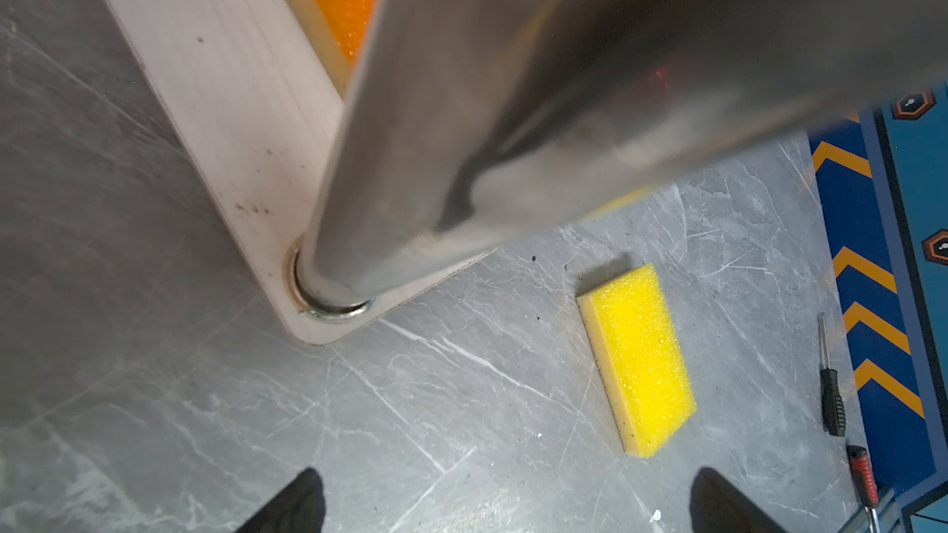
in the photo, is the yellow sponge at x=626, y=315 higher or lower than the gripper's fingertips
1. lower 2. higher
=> 2. higher
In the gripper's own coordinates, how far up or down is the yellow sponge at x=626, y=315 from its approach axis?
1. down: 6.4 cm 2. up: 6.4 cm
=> 1. down: 6.4 cm
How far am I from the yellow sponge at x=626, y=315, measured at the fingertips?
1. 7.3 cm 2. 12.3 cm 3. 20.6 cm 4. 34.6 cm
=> 3. 20.6 cm
